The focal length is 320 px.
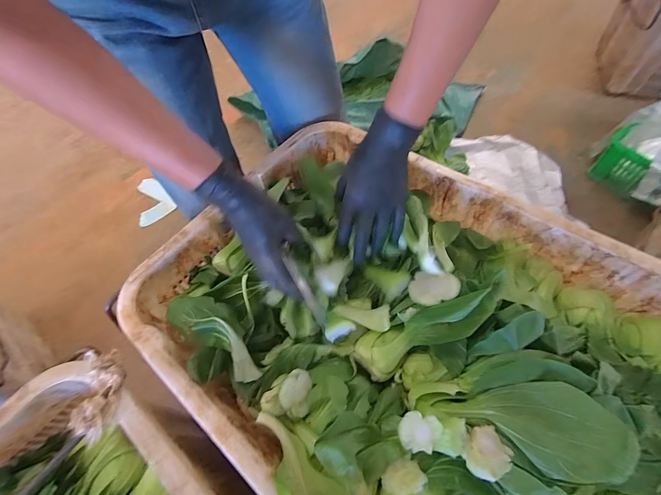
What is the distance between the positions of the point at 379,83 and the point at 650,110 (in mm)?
968

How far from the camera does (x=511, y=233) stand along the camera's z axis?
481 mm

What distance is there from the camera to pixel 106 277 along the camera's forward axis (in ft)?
4.06

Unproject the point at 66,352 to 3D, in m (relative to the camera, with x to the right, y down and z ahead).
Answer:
(-0.845, 0.338, 1.013)

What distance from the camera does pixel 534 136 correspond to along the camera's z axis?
4.460 feet

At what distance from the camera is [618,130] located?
1088mm

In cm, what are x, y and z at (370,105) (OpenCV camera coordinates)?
(15.1, -53.8, 121.1)

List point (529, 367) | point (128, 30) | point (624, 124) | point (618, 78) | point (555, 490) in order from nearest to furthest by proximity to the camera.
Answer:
1. point (555, 490)
2. point (529, 367)
3. point (128, 30)
4. point (624, 124)
5. point (618, 78)

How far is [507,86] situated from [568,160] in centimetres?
47.4

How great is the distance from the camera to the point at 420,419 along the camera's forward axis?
330mm

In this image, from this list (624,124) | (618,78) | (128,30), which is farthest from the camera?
(618,78)

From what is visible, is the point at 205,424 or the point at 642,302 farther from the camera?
the point at 642,302

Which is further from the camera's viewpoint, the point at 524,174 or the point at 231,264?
the point at 524,174

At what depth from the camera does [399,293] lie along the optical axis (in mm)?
413

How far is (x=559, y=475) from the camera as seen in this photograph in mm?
283

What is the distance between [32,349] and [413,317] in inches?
41.04

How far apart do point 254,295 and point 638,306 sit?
51.3 cm

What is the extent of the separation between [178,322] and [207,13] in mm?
405

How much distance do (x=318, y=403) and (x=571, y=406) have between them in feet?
0.85

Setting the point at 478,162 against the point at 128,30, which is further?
the point at 478,162

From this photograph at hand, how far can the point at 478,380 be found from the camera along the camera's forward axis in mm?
349

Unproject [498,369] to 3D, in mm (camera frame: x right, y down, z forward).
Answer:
(187, 136, 352)

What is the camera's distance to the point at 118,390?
1.201 ft
